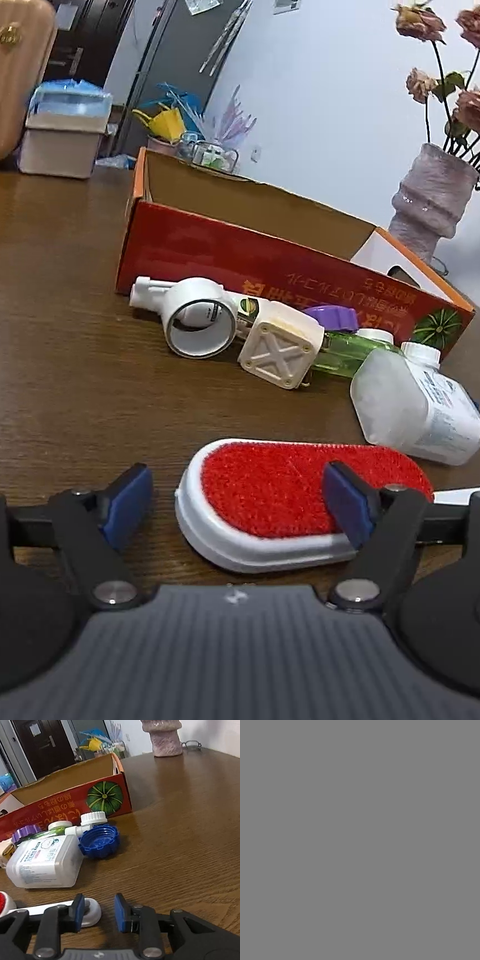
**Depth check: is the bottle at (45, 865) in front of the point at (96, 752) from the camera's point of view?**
Yes.

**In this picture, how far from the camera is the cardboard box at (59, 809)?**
About 0.280 meters.

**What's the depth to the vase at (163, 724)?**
About 0.487 meters.

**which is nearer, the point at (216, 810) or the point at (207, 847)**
The point at (207, 847).

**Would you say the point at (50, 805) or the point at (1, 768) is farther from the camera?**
The point at (1, 768).

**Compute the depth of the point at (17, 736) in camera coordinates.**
About 3.602 meters.

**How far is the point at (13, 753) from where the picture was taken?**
About 3.344 meters.

